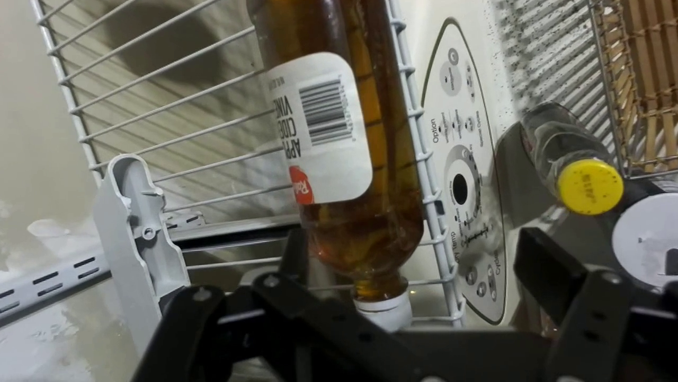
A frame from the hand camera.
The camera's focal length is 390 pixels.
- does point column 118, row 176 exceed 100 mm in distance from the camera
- Yes.
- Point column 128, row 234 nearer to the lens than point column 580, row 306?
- No.
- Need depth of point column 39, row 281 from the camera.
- 307 mm.
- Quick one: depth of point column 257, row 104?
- 591 mm.
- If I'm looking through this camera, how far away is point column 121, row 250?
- 309 mm.
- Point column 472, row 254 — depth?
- 435 mm.
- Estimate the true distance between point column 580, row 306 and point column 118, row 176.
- 308 mm.
